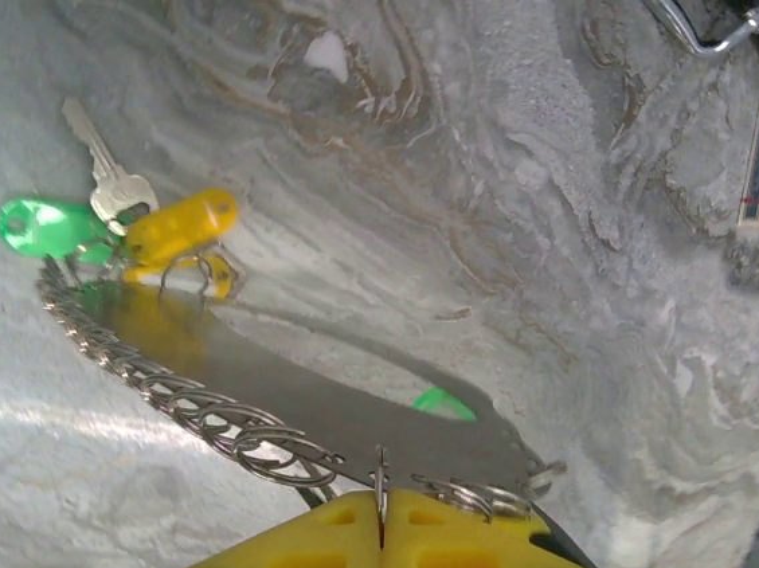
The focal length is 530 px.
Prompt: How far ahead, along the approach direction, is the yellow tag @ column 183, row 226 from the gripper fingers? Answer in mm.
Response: 144 mm

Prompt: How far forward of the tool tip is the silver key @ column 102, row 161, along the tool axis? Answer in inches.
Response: 5.7 in

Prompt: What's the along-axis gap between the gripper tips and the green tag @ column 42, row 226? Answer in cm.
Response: 12.9 cm

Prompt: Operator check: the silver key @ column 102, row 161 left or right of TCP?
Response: Left

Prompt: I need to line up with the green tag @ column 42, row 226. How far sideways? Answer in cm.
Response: Left: 13.0 cm

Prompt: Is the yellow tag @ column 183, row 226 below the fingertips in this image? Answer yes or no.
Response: No

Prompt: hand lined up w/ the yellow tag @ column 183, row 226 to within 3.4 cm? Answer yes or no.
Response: No

